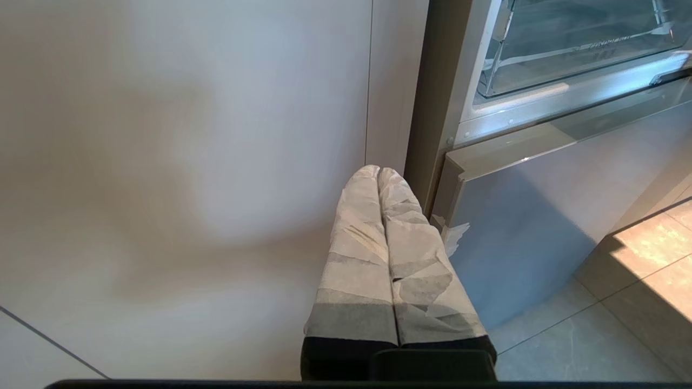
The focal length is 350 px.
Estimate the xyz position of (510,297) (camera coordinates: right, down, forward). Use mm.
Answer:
(456, 270, 961)

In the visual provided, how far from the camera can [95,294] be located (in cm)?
42.2

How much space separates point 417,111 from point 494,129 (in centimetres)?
12.7

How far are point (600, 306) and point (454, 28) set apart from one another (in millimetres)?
1233

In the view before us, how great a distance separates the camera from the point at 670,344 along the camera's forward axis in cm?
110.3

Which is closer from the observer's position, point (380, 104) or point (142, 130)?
point (142, 130)

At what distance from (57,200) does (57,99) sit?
0.335 feet

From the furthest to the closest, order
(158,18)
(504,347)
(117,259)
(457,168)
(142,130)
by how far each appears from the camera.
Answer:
(504,347) → (457,168) → (117,259) → (142,130) → (158,18)

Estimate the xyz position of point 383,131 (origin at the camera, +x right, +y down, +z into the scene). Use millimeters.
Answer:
(51, -87, 457)

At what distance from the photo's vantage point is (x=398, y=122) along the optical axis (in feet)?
1.508

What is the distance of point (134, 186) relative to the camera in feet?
1.169

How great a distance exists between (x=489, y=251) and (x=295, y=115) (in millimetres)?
469

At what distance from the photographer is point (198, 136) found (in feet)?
1.153

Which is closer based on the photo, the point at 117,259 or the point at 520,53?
the point at 117,259

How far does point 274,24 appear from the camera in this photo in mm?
313

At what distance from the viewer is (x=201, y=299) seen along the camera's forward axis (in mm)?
522

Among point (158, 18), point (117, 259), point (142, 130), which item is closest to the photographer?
point (158, 18)

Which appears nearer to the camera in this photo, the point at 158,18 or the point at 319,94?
the point at 158,18

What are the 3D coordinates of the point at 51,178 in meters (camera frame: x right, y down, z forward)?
(-0.259, -0.018, 0.314)

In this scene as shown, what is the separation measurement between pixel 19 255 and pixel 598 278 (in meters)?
1.558

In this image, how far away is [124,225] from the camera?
380 millimetres

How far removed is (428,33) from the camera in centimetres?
41.8

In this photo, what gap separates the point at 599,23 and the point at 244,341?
0.811m
